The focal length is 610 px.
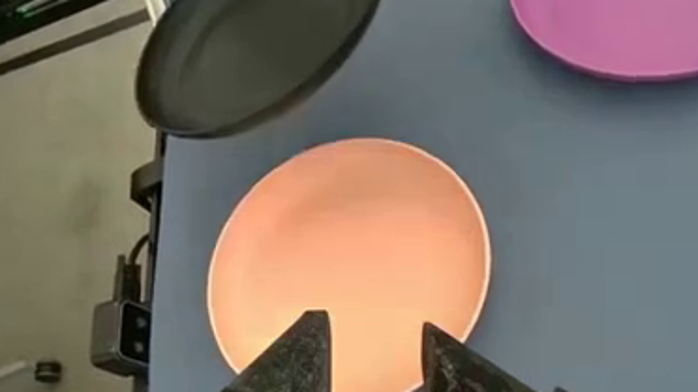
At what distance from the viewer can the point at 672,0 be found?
0.436 meters

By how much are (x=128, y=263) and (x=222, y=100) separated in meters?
0.161

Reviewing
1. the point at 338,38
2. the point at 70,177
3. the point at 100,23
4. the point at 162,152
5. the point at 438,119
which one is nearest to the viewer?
the point at 338,38

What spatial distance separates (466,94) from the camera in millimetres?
460

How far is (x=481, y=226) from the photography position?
382mm

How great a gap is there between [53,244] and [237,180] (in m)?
1.459

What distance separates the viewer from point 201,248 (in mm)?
466

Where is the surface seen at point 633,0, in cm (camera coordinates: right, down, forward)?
(19.8, -13.6, 44.6)

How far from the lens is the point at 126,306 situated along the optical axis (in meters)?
0.418

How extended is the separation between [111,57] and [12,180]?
526 mm

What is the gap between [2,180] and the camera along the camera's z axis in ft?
6.319

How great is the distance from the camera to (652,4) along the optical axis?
1.446 feet

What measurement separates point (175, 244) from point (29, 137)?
70.31 inches

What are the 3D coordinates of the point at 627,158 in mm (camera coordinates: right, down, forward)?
(176, -23, 399)

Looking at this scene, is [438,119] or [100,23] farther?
[100,23]

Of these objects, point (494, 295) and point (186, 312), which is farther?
point (186, 312)

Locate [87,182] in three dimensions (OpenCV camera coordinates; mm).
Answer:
(-789, -39, 1785)

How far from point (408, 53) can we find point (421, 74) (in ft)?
0.082

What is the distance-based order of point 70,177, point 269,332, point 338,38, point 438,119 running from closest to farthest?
point 338,38 < point 269,332 < point 438,119 < point 70,177

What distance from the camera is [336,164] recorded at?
0.447m

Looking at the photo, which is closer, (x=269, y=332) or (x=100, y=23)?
(x=269, y=332)

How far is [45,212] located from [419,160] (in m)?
1.677

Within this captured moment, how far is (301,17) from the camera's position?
41.5 centimetres
